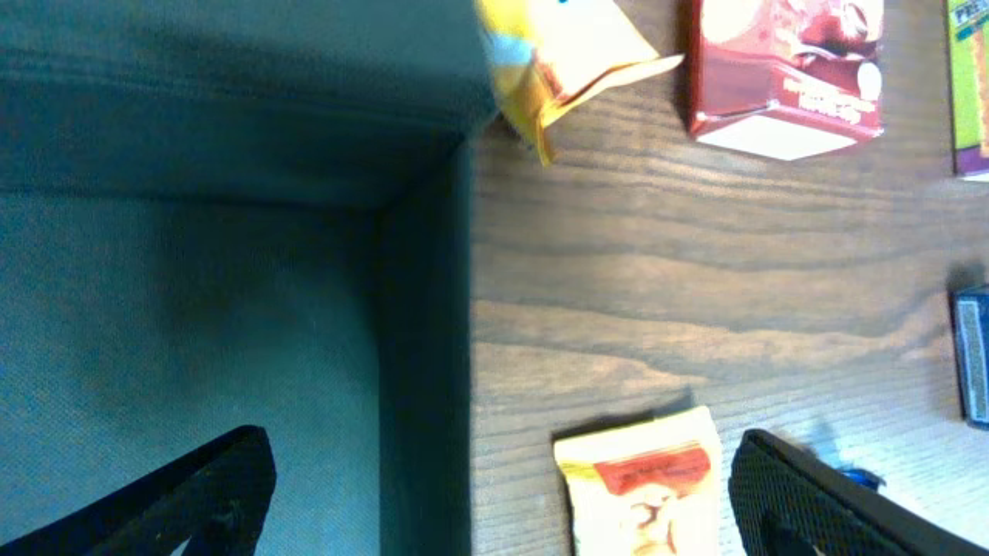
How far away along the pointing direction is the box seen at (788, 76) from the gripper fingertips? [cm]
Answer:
11.8 cm
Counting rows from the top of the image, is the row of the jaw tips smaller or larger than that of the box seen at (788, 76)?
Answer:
larger
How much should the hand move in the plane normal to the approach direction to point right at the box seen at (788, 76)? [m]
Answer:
right by 0.103 m / up by 0.059 m
